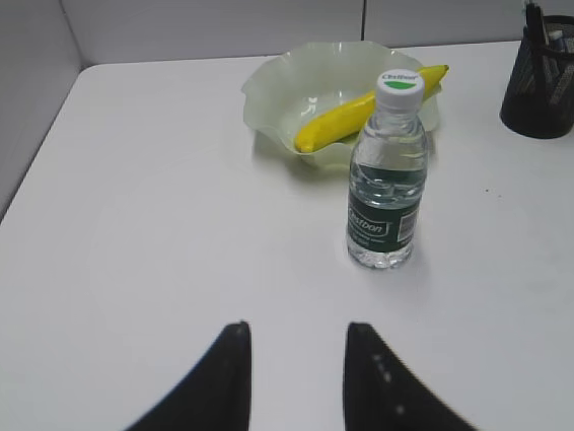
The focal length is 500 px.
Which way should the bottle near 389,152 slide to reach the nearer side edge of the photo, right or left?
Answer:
right
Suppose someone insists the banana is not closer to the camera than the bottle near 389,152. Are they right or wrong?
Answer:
right
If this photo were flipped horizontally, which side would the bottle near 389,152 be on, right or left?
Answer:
left
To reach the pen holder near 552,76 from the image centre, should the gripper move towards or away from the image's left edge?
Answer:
away from
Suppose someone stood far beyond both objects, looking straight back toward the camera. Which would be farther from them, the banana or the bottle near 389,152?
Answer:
the bottle
